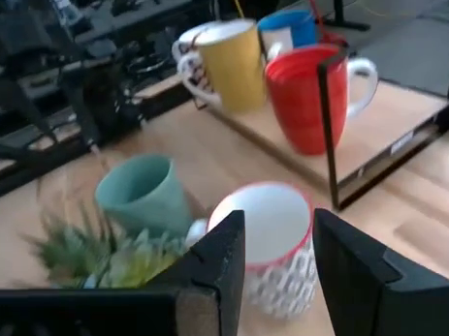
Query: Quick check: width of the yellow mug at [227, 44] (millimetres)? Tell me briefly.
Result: Somewhere near 124 mm.
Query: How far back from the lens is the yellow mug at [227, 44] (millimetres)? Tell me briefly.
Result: Close to 428 mm.
